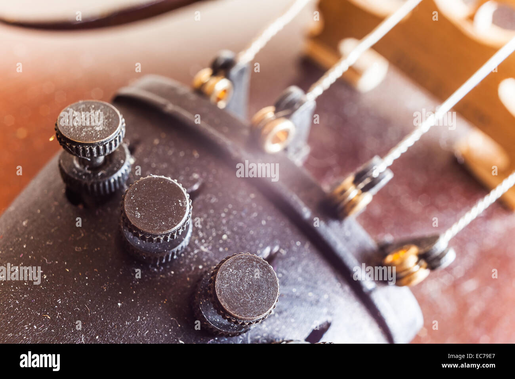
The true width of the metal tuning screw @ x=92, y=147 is 0.7 cm.
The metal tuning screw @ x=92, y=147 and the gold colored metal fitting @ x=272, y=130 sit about 2.6 cm from each other.
